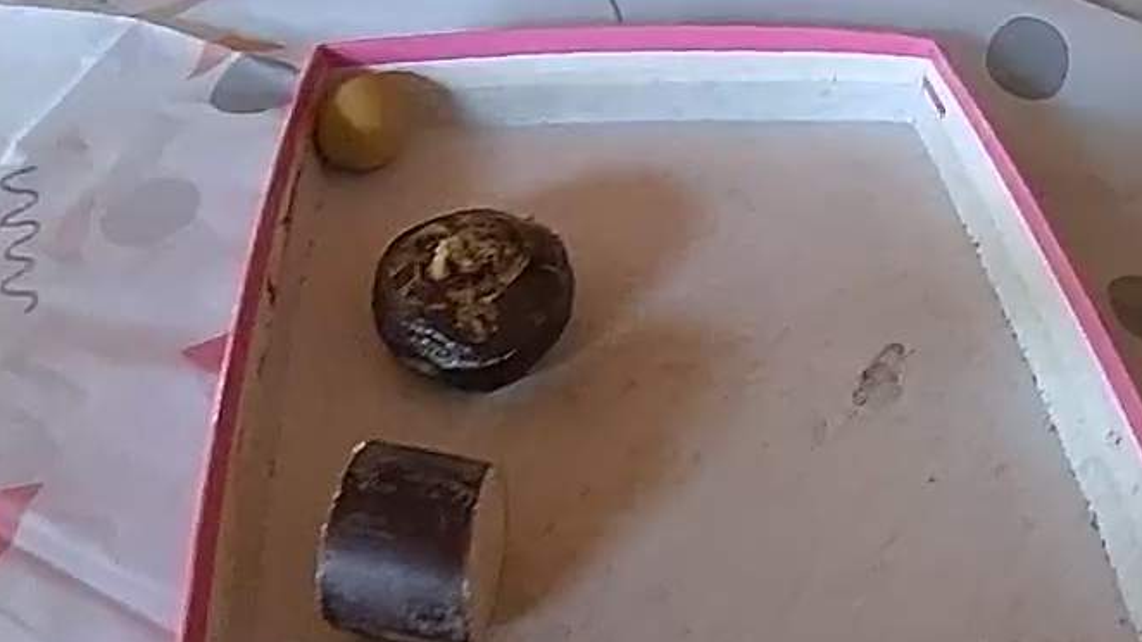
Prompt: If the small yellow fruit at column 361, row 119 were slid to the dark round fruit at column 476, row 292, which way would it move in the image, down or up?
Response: down

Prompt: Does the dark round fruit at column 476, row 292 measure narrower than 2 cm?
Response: no

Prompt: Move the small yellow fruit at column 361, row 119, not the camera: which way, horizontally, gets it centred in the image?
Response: right

